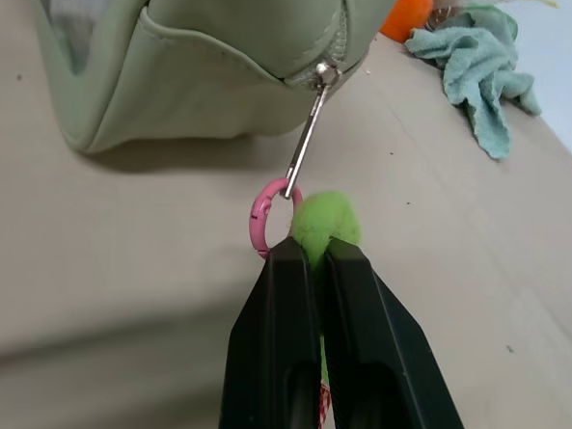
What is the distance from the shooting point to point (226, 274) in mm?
146

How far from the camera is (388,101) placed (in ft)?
0.993

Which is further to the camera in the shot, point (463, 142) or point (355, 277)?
point (463, 142)

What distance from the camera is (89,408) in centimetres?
10.2

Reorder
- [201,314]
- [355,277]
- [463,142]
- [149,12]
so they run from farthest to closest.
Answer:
1. [463,142]
2. [201,314]
3. [149,12]
4. [355,277]

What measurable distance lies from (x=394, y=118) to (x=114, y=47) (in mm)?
228

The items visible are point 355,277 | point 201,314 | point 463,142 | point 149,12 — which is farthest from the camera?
point 463,142

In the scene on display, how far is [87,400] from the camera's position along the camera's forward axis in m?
0.103

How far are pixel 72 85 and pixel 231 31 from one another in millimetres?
70

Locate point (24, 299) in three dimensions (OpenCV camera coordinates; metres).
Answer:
(-0.076, 0.025, 0.107)

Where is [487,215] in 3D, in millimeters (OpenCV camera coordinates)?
(150, 1, 285)

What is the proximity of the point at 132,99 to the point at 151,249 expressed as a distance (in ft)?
0.171

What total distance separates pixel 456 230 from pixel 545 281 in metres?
0.093

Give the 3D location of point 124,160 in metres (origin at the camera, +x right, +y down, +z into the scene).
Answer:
(-0.064, -0.021, 0.147)

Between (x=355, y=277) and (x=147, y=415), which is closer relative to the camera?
(x=355, y=277)

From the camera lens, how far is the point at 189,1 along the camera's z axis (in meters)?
0.095

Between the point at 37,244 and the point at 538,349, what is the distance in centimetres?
27.0

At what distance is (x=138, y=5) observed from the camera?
99 mm

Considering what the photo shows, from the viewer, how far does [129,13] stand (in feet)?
0.329

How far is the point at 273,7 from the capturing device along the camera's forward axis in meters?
0.099

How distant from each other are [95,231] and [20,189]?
2.8 centimetres

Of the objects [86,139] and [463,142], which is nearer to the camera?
[86,139]

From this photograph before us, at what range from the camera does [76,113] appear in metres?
0.134
